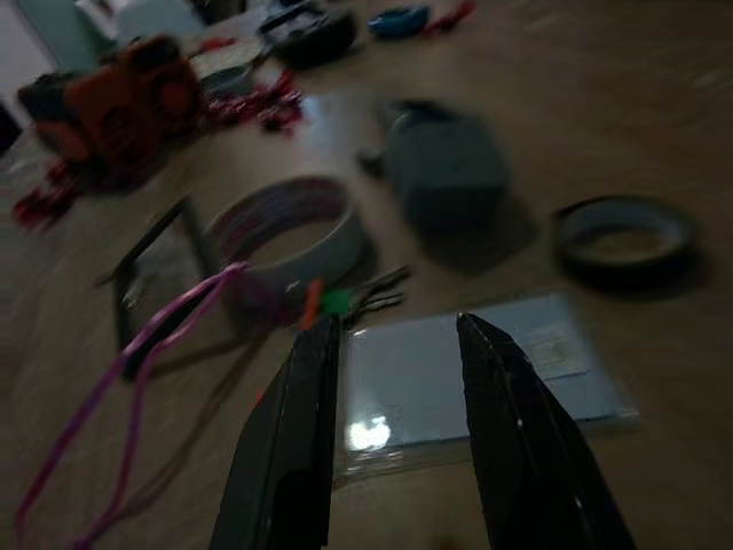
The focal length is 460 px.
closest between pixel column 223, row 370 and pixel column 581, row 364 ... pixel column 581, row 364
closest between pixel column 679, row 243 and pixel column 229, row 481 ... pixel column 229, row 481
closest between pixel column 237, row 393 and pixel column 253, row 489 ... pixel column 253, row 489
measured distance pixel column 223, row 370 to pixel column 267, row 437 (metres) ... 0.162
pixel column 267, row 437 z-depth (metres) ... 0.071
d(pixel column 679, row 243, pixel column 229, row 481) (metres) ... 0.211
